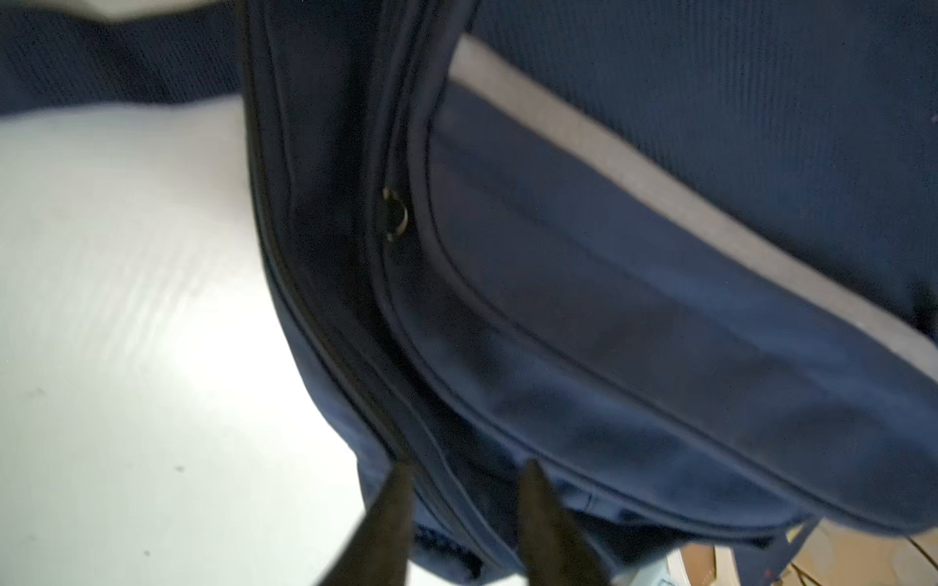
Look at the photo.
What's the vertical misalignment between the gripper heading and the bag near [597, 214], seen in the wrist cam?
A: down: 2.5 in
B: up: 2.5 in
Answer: B
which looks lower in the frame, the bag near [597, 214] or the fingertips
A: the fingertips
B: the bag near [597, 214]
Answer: A
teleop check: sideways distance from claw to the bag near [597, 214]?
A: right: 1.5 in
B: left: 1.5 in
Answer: A
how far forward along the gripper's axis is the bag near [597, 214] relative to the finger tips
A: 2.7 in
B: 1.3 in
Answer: B
